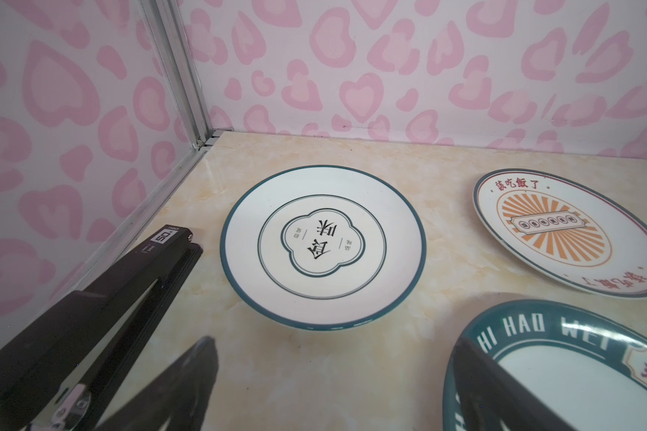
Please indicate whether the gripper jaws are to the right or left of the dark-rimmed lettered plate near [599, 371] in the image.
left

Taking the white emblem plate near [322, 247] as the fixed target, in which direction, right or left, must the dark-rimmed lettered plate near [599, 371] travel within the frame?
left

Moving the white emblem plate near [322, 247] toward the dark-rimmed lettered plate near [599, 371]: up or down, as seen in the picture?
down

